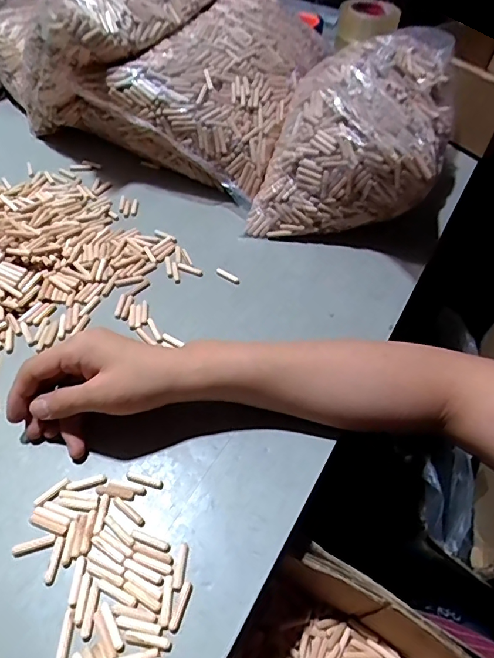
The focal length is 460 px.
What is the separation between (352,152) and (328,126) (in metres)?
0.040

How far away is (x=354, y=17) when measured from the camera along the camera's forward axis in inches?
29.32

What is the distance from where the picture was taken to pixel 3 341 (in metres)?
0.436

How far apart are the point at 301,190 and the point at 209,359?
0.807 ft

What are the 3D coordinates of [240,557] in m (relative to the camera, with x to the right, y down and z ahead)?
(-0.005, 0.165, 0.331)

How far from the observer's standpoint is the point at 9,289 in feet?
1.498

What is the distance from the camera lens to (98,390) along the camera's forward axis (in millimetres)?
336

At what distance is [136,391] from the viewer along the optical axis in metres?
0.340

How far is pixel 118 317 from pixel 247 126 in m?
0.270

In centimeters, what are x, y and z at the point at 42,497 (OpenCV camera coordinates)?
(-15.4, 12.7, 34.6)

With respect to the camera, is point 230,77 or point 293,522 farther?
point 230,77

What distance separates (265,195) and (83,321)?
0.802 ft

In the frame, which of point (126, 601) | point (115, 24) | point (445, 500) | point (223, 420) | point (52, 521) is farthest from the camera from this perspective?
point (445, 500)

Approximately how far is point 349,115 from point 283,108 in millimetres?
125

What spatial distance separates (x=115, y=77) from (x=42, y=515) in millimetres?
457

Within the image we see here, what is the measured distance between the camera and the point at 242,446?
378 mm

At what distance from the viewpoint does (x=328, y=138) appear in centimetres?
47.4

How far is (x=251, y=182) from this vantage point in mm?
548

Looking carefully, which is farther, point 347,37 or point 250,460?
point 347,37

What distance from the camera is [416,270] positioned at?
0.512 metres

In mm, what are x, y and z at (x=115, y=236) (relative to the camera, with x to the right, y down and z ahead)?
(-151, -107, 530)

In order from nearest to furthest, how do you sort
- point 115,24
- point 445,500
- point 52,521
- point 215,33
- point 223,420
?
point 52,521
point 223,420
point 115,24
point 215,33
point 445,500

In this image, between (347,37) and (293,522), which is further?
(347,37)
